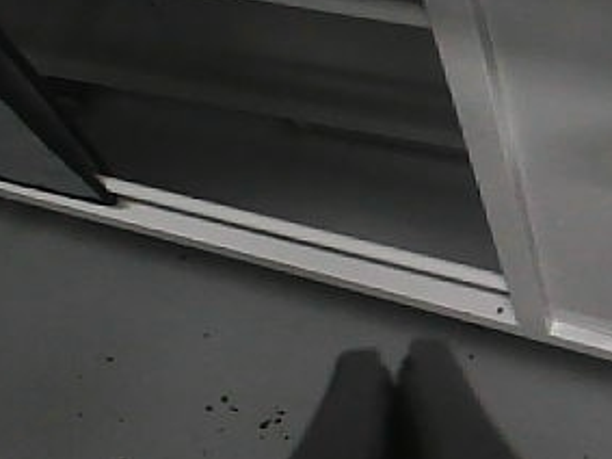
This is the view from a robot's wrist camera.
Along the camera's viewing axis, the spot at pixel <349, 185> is 114.0 centimetres out.
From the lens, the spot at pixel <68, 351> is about 118.5 centimetres away.
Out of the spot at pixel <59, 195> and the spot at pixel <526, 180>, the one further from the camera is the spot at pixel <59, 195>.
